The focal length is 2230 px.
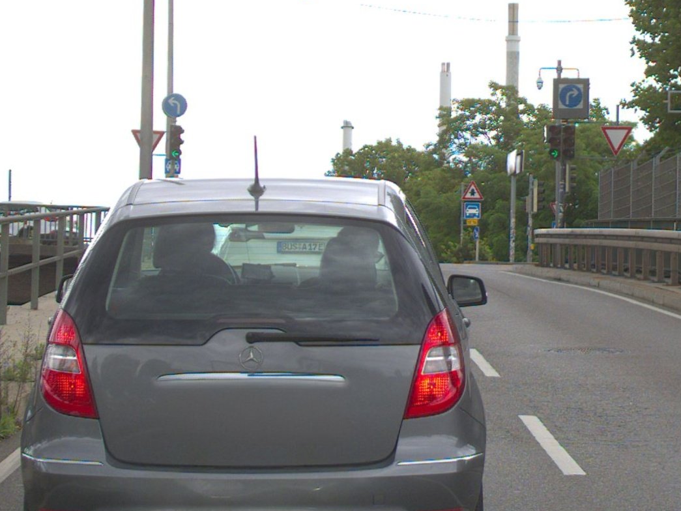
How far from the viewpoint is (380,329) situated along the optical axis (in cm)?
841

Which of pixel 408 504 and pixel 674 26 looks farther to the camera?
pixel 674 26

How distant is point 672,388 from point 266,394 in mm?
9584

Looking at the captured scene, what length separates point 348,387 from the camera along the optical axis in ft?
26.0

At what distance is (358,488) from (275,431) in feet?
1.18

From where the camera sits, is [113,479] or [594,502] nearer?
[113,479]

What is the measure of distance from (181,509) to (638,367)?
11.6 meters

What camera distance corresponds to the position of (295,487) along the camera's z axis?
7.83 meters

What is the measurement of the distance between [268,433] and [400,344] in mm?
564

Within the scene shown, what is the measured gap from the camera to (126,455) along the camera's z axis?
791 centimetres

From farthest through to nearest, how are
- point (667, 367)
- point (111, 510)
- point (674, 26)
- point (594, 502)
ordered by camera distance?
point (674, 26) → point (667, 367) → point (594, 502) → point (111, 510)

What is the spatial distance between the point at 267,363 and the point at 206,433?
0.34 meters

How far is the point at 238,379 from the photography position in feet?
26.0

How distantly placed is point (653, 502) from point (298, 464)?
142 inches

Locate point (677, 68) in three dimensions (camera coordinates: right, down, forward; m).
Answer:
(6.28, -3.47, 41.41)

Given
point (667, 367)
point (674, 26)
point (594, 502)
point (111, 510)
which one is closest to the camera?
point (111, 510)

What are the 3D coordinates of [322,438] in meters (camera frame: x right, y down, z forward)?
(-0.06, 0.64, 7.94)

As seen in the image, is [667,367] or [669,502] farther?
[667,367]

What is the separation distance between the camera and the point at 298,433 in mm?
7931

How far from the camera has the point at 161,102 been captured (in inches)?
2139

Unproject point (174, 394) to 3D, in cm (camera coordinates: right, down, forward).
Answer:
(-59, 49, 801)

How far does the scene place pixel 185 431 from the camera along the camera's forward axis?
772cm

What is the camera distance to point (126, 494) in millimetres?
7894
